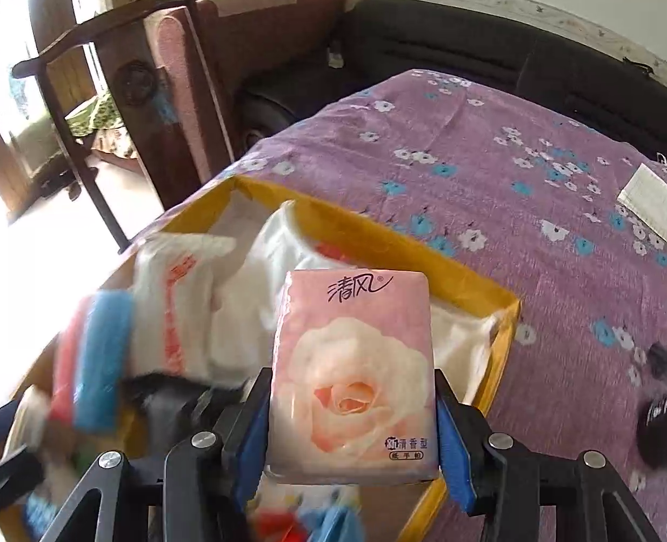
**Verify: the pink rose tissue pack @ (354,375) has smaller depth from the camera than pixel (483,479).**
no

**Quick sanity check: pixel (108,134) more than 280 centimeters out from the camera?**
no

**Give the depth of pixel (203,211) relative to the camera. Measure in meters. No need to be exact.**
0.24 meters

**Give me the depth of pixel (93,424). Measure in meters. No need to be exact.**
0.13 meters

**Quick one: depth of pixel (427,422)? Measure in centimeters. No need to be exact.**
9 centimeters

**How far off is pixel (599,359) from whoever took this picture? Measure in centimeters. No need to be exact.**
18 centimeters

